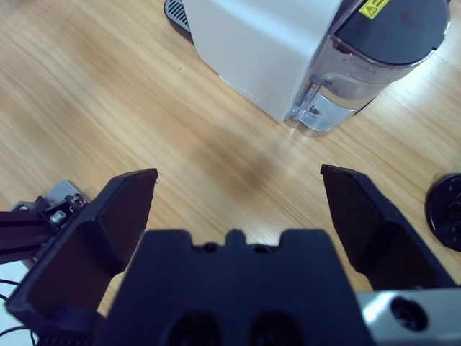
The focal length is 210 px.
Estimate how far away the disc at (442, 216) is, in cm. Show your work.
Physical size ~ 9.5 cm
Edge pixels: (442, 176), (442, 244)
Size in pixels = 244 - 176 = 68 px
Depth = focal length * physical size / size in pixels = 210 * 9.5 / 68 = 29.3 cm
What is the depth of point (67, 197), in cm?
27.4
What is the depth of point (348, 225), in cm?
9.6
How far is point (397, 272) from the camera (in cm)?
7.2
